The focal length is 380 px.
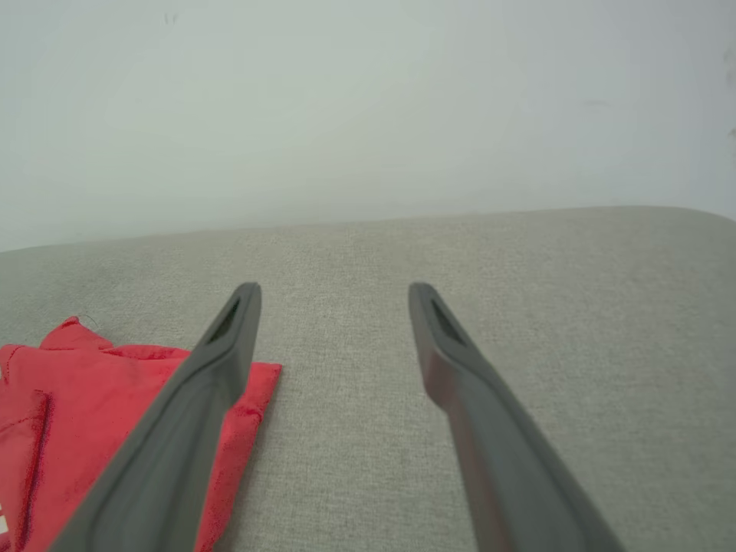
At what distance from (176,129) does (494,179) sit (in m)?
0.493

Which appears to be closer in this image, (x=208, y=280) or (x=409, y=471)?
(x=409, y=471)

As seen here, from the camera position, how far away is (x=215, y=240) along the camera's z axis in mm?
460

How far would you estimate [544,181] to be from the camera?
0.566 meters

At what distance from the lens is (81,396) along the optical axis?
0.222 meters

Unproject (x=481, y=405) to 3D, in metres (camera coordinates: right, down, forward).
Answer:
(0.021, 0.025, 0.073)

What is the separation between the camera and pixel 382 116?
1.723 ft

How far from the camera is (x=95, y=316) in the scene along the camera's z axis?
13.84 inches

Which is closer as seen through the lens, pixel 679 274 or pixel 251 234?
pixel 679 274

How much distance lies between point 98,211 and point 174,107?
0.950 ft

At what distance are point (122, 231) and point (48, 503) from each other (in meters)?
0.629

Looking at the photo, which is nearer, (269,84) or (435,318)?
(435,318)

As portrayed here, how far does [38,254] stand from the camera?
50.9 centimetres

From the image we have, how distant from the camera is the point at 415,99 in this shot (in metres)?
0.509

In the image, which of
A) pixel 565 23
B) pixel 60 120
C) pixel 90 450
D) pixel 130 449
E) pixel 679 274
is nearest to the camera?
pixel 130 449

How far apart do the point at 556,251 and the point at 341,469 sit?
0.273m

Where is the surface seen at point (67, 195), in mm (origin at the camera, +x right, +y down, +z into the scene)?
(-573, -155, 650)

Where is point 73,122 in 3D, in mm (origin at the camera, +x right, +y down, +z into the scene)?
(-484, -255, 560)

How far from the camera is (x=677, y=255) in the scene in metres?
0.347

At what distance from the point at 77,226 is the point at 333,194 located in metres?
0.541

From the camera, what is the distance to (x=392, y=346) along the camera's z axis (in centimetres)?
28.5

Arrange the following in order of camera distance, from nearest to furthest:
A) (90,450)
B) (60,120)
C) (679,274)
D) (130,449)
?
1. (130,449)
2. (90,450)
3. (679,274)
4. (60,120)

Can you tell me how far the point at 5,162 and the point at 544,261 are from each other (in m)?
0.897
